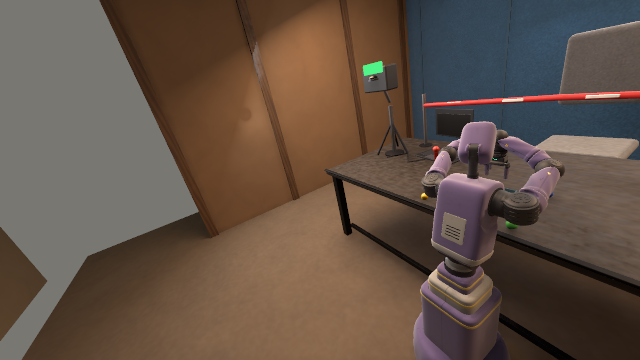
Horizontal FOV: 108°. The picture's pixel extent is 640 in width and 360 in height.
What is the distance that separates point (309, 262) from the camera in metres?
2.206

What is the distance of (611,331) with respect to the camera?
1.239m

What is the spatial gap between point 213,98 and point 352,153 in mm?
2184

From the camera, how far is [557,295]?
1463 millimetres

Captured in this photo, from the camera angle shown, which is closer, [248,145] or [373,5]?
[248,145]

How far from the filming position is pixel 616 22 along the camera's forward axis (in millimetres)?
2159

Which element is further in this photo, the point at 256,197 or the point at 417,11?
the point at 417,11

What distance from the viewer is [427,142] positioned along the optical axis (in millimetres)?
2274

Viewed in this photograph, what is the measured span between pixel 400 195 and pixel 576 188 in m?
0.859

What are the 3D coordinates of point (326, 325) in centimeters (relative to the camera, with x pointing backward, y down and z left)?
(-160.2, 99.4, -4.4)

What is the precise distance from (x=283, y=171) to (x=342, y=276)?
1.795 meters

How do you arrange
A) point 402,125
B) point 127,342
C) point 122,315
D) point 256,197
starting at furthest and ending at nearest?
point 402,125
point 256,197
point 122,315
point 127,342

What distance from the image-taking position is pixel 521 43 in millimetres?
2758

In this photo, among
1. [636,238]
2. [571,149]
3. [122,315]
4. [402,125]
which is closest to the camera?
[636,238]

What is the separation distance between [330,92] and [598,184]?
2869mm

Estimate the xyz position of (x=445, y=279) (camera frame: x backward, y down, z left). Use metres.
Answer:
(-1.029, 0.436, -0.550)

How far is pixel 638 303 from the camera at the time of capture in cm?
133.0

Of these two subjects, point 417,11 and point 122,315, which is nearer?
point 122,315

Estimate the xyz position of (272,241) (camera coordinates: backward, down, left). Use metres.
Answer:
(-2.647, 0.694, 0.536)

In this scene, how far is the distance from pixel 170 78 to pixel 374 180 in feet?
7.646

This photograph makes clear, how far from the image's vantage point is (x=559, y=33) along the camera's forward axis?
8.131ft

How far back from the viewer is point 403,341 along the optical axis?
1408mm

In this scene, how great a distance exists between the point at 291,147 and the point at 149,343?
2.451 m
